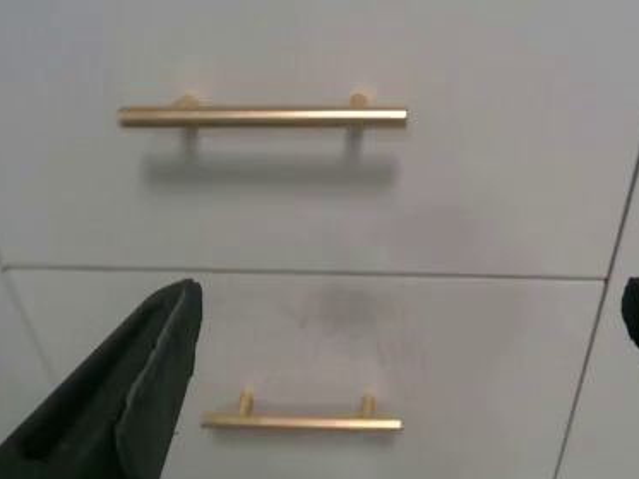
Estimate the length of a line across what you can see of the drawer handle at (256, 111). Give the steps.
True size ≈ 14.2 cm
Endpoints: (119, 111), (406, 111)
Apparent size = 406 - 119 = 287 px
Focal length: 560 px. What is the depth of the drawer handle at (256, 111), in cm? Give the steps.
Distance from the camera = focal length * true size / apparent size = 560 * 14.2 / 287 = 27.7 cm
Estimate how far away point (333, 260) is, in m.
0.363
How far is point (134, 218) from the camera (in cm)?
34.4
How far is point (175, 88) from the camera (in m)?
0.296
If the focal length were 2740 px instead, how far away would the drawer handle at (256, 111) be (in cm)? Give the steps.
Distance from the camera = focal length * true size / apparent size = 2740 * 14.2 / 287 = 135.6 cm
